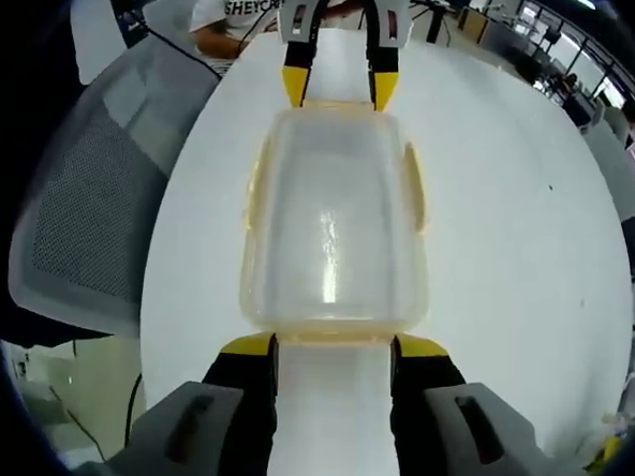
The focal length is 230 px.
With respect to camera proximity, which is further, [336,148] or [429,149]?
[429,149]

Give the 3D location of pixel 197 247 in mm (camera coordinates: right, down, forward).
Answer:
(-121, 9, 207)

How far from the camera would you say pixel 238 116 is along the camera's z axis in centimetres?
27.2

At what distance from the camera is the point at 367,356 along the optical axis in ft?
0.552

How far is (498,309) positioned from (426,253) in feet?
0.351

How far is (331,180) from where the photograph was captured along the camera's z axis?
0.196 meters

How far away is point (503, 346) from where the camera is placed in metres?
0.158

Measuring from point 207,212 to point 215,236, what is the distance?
0.030 meters

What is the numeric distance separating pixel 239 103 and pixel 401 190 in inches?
10.47

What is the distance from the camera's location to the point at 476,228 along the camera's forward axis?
0.205 metres

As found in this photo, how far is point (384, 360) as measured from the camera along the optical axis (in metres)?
0.166

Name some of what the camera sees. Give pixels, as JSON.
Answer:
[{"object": "side latches", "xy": [417, 184]}]

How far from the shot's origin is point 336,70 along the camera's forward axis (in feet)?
1.016

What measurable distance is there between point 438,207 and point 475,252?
0.064 meters

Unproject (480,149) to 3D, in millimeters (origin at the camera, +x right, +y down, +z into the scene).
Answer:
(231, -127, 246)

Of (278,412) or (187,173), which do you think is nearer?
(278,412)

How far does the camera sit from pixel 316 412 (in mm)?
152

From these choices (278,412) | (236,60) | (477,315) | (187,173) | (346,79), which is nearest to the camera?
(278,412)
